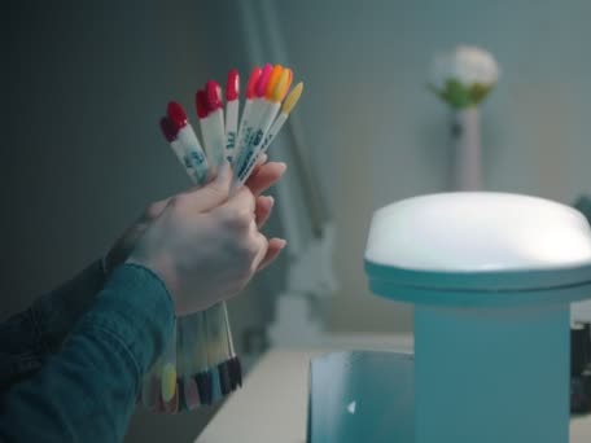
What's the distance to the white flower at (464,68) from the camera position?
A: 1.51m B: 0.72m
A
What distance separates the flower vase from the camera?
A: 0.76m B: 1.57m
B
Find the depth of the black bottle cap at (581,346).
A: 1.13m B: 0.72m
A
